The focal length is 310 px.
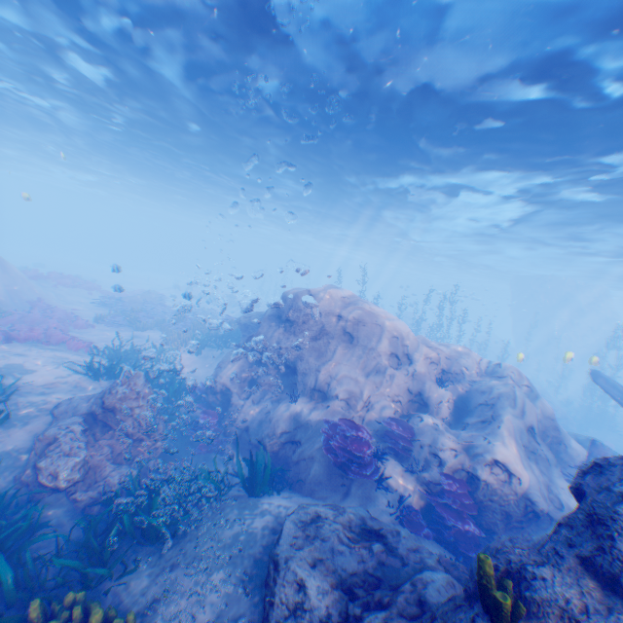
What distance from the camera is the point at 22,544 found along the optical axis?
552 cm

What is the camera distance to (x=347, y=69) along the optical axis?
10.3 meters

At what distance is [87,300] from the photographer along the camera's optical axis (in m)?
26.0

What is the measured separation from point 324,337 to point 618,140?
12.4 meters

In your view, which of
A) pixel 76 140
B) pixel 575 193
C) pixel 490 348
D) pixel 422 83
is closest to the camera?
pixel 422 83

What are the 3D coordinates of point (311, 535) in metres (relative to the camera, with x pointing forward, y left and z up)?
(5.19, -0.01, -3.74)

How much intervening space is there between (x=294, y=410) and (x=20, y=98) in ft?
81.7

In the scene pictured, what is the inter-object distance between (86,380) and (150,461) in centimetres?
505

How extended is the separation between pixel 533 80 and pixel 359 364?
32.9 feet

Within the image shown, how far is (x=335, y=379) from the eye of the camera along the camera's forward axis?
1068 cm

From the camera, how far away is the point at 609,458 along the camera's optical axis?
14.3 feet

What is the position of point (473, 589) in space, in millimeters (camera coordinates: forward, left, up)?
(3730, -1941, -3328)

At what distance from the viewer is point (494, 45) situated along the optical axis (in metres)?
8.16

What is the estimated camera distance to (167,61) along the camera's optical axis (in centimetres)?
1194

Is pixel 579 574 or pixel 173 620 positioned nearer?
pixel 579 574

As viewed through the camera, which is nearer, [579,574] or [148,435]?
[579,574]

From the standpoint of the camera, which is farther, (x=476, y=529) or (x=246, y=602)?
(x=476, y=529)

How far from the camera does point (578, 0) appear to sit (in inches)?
262

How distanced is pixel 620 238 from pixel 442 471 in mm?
23079

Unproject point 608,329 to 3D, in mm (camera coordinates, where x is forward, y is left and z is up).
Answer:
(37969, -36248, -2195)

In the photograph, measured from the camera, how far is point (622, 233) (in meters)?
19.5

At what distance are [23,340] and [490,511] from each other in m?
18.4

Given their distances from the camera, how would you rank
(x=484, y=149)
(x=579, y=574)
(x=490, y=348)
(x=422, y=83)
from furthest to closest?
(x=490, y=348) > (x=484, y=149) > (x=422, y=83) > (x=579, y=574)
